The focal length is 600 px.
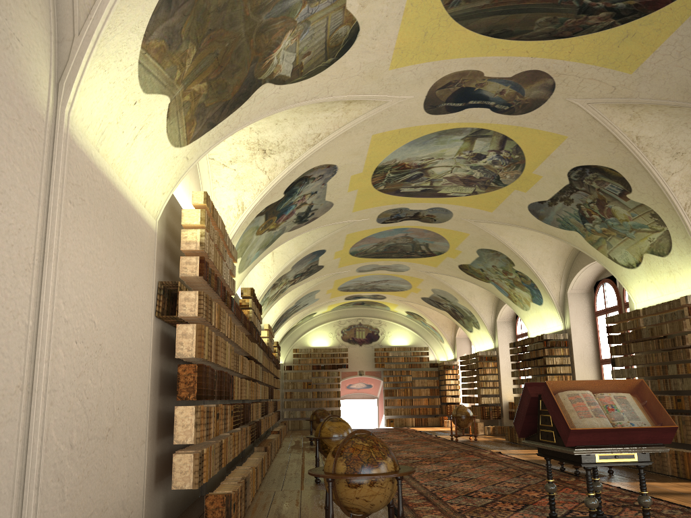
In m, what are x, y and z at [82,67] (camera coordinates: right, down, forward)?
(-2.19, -1.69, 4.98)

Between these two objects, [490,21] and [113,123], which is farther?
[490,21]

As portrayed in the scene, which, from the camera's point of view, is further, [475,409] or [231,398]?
[475,409]

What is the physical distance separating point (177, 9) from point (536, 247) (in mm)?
16430

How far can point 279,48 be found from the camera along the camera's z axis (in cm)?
791

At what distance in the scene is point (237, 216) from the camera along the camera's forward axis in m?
12.5

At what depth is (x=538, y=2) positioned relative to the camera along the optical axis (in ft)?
29.1

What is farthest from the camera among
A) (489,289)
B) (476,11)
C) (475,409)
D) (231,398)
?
(475,409)

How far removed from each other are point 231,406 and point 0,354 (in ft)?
25.0

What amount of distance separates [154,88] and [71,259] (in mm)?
2256

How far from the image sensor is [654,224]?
14.1m

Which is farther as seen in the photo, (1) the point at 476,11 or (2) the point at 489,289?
(2) the point at 489,289

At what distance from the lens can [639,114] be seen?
456 inches

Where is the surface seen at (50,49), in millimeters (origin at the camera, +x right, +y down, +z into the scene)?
(-2400, -1801, 4864)

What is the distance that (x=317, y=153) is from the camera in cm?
1224

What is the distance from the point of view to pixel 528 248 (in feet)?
66.1

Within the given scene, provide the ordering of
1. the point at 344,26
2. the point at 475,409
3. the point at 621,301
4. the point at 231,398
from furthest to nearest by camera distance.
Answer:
the point at 475,409 → the point at 621,301 → the point at 231,398 → the point at 344,26

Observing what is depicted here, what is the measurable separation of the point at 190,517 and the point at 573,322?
15.4m

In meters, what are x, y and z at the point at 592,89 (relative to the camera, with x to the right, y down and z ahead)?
(4.55, -3.35, 11.03)

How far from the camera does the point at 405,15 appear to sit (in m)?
8.64

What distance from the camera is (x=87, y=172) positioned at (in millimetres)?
5436

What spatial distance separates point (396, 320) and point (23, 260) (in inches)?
1362

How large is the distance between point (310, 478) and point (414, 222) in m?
9.38
